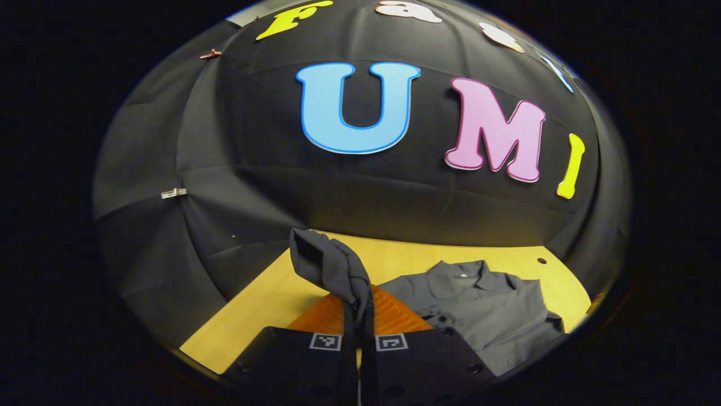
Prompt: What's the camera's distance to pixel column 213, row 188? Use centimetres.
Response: 48.7

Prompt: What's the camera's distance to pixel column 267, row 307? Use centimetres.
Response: 29.7

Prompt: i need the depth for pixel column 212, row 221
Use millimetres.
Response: 496

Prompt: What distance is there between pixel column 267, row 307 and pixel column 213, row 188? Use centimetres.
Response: 49.7

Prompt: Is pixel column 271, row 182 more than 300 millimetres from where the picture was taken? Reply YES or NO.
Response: YES.

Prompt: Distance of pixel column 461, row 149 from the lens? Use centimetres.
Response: 40.4

